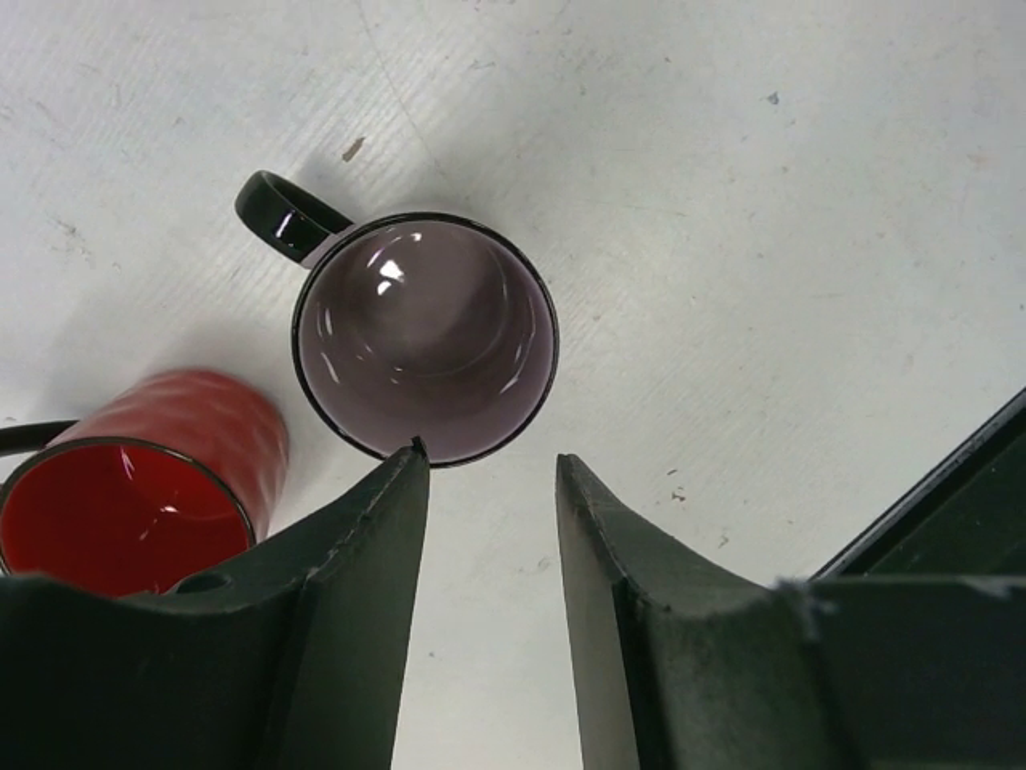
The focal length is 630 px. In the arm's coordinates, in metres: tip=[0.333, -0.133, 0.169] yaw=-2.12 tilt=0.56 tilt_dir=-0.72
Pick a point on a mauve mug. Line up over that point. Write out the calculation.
Mauve mug: pixel (425, 336)
Going straight down, the gripper lands at: (468, 321)
Gap right in the image ≈ -0.020 m
Gap up in the image ≈ -0.006 m
Image right, in the arm's axes = (cos(yaw), sin(yaw)) = (cos(-2.12), sin(-2.12)) = (-0.522, -0.853)
Image up, in the arm's axes = (-sin(yaw), cos(yaw)) = (0.853, -0.522)
Move = gap right · image right + gap up · image up = -0.020 · (-0.522, -0.853) + (-0.006) · (0.853, -0.522) = (0.005, 0.020) m
Target = tip + move = (0.333, -0.133) + (0.005, 0.020) = (0.338, -0.113) m
Distance to move = √(0.005² + 0.020²) = 0.021 m
Lined up before the move (within 0.02 m)? 0.021 ≥ 0.02, so no
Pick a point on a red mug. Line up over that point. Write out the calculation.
Red mug: pixel (145, 493)
Going straight down, the gripper lands at: (468, 321)
Gap right in the image ≈ -0.156 m
Gap up in the image ≈ -0.079 m
Image right, in the arm's axes = (cos(yaw), sin(yaw)) = (cos(-2.12), sin(-2.12)) = (-0.522, -0.853)
Image up, in the arm's axes = (-sin(yaw), cos(yaw)) = (0.853, -0.522)
Move = gap right · image right + gap up · image up = -0.156 · (-0.522, -0.853) + (-0.079) · (0.853, -0.522) = (0.014, 0.174) m
Target = tip + move = (0.333, -0.133) + (0.014, 0.174) = (0.347, 0.041) m
Distance to move = √(0.014² + 0.174²) = 0.175 m
Lined up before the move (within 0.02 m)? 0.175 ≥ 0.02, so no
